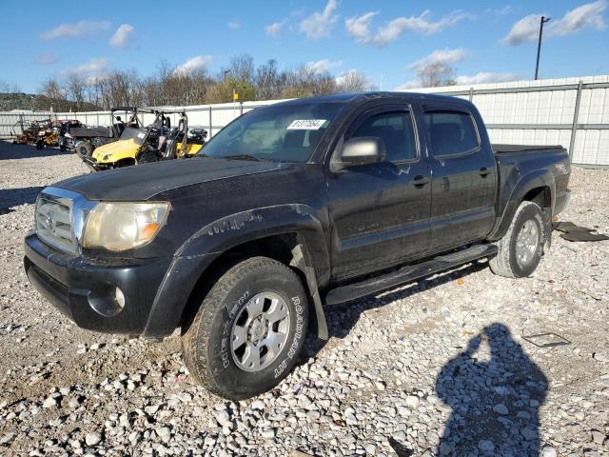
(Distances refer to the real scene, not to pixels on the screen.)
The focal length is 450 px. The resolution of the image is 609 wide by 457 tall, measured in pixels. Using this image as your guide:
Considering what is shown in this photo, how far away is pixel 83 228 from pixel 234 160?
1.27 m

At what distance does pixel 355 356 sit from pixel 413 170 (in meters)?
1.55

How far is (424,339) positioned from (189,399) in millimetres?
1914

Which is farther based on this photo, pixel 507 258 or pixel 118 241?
pixel 507 258

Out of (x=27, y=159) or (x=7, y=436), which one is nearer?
(x=7, y=436)

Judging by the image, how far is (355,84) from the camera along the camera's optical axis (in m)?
53.2

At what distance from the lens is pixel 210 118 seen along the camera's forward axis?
2600 cm

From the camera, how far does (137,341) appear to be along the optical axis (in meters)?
3.57

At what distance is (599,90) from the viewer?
42.7 feet

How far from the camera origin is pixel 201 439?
2.53 metres

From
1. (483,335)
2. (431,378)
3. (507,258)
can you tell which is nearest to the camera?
(431,378)

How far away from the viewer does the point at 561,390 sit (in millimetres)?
2959

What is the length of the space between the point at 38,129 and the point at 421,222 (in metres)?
34.9

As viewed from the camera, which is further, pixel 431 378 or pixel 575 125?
pixel 575 125

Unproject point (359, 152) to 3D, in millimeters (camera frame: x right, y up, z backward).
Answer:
(372, 515, -3074)

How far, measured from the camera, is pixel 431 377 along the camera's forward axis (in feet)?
10.3

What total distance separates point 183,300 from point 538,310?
11.1ft

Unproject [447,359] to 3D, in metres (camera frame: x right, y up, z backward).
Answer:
(1.07, -0.98, -3.38)

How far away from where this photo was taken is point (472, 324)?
399 cm

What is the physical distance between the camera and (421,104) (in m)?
4.00

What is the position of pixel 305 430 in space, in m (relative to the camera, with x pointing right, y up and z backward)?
(0.01, -1.17, -2.61)

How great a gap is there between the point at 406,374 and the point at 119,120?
14330mm

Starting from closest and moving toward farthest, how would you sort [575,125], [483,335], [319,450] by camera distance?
[319,450], [483,335], [575,125]
